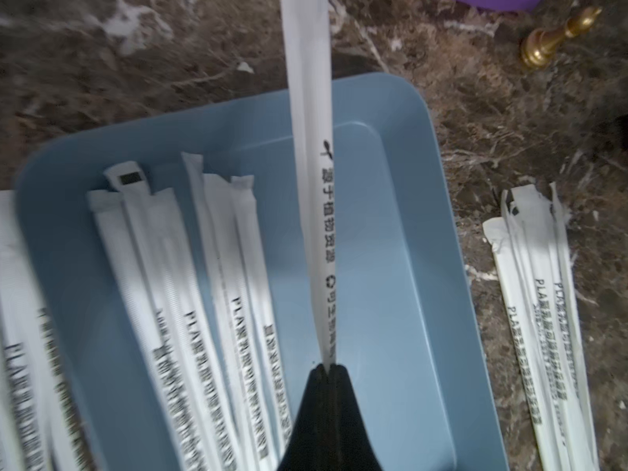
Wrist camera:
<question>Kindly provide the distance between pixel (556, 414) and pixel (549, 357). I need it in centimeters. Digits only.</question>
<answer>4.1</answer>
<question>Where along the depth axis is pixel (373, 408), counting from the camera, in centimeters? Digits only.</question>
<answer>17.6</answer>
<question>please estimate depth for pixel (345, 282)
I need it in centimeters. Digits only.</question>
<answer>16.9</answer>
<question>Let me check the distance from pixel (345, 282) to pixel (64, 377). I need it in centimeters. Digits only.</question>
<answer>15.7</answer>
<question>If I'm looking through this camera, how far away is pixel (76, 276), in centimeters? Digits only.</question>
<answer>12.7</answer>
<question>Has pixel (549, 357) got more than 40 centimetres of space between it and the camera? True or false?</question>
<answer>False.</answer>
<question>Say which is nearer to the lens: pixel (556, 414) or pixel (64, 377).</question>
<answer>pixel (64, 377)</answer>
